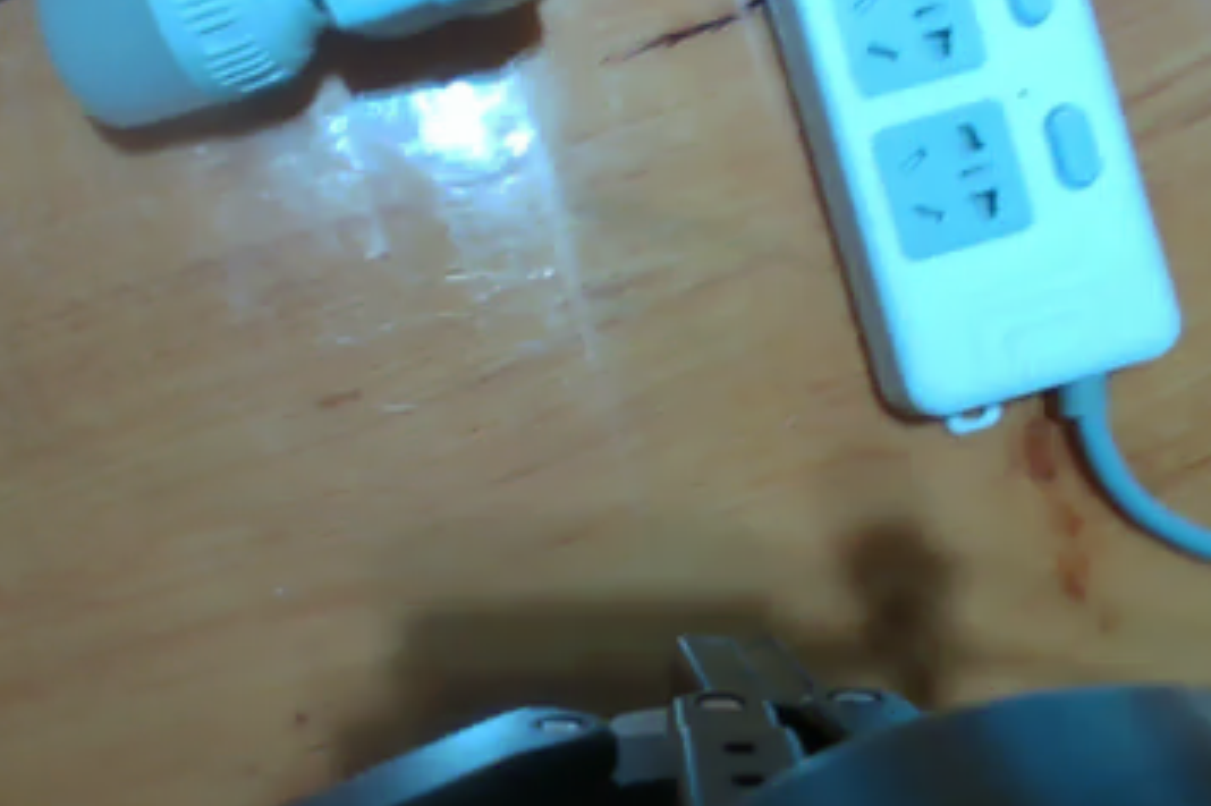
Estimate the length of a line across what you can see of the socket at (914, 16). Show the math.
Physical span ≈ 3.3 cm
Endpoints: (841, 37), (972, 1)
Span in pixels = sqrt((972 - 841)^2 + (37 - 1)^2) = 136 px
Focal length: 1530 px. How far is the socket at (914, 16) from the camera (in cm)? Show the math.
Depth = focal length * physical span / span in pixels = 1530 * 3.3 / 136 = 37.1 cm
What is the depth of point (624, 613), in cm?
41.7
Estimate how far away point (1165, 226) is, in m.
0.419
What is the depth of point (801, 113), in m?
0.415
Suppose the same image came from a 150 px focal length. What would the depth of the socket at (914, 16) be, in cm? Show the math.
Depth = focal length * physical span / span in pixels = 150 * 3.3 / 136 = 3.6 cm
